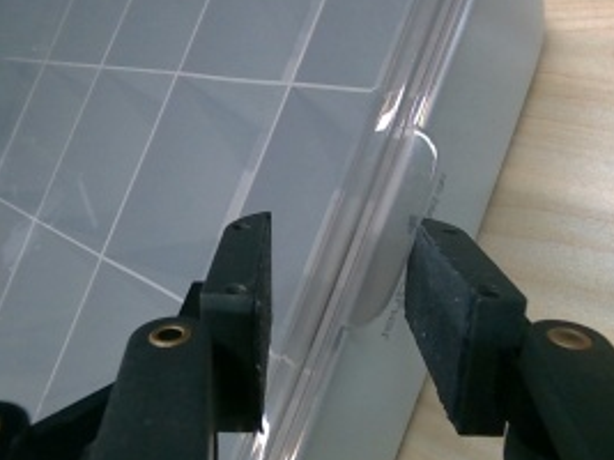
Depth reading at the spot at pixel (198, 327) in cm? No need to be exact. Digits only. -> 7
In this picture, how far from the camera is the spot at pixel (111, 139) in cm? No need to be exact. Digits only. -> 20
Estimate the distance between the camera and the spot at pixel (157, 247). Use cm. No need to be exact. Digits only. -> 18
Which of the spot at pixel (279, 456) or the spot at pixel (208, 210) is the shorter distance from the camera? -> spot at pixel (279, 456)
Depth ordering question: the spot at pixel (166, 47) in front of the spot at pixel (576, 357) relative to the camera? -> No
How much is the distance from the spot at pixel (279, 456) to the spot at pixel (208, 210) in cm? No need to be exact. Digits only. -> 10
